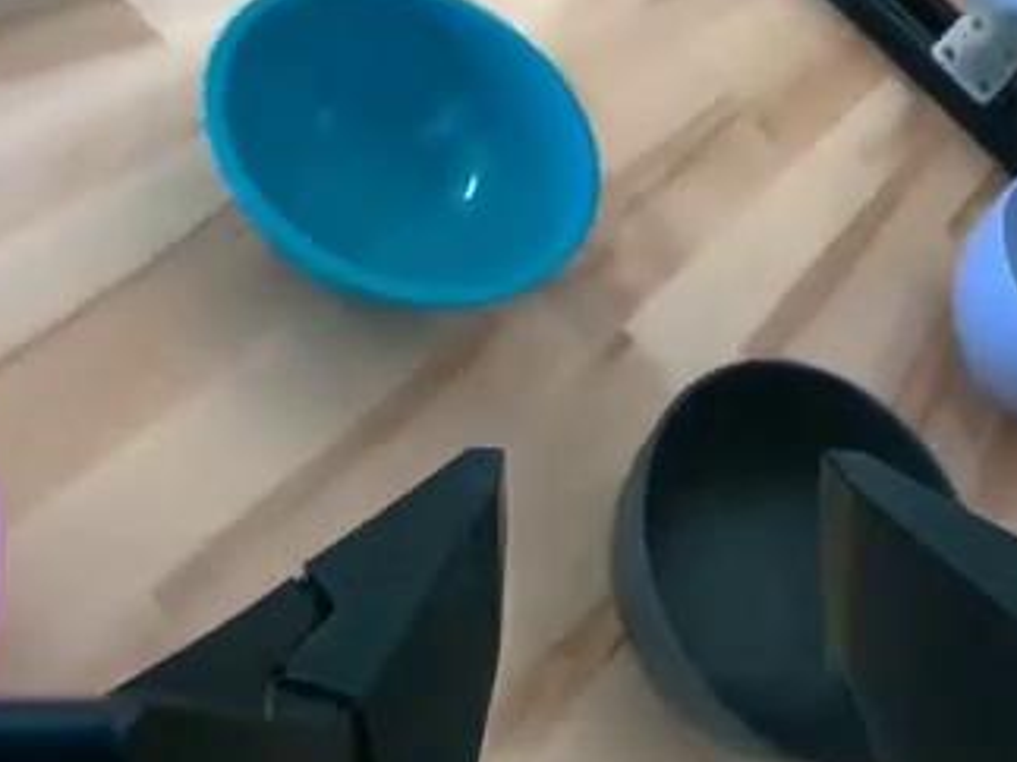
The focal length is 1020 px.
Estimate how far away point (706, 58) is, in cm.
58.3
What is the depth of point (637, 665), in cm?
38.8
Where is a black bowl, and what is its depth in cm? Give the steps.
Pixel: (713, 530)
Edge pixels: (720, 741), (819, 370)
Apparent size = sqrt((819 - 720)**2 + (741 - 370)**2) = 384 px
Actual size ~ 14.5 cm
Depth = focal length * actual size / apparent size = 1020 * 14.5 / 384 = 38.5 cm
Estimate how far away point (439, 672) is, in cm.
7.7
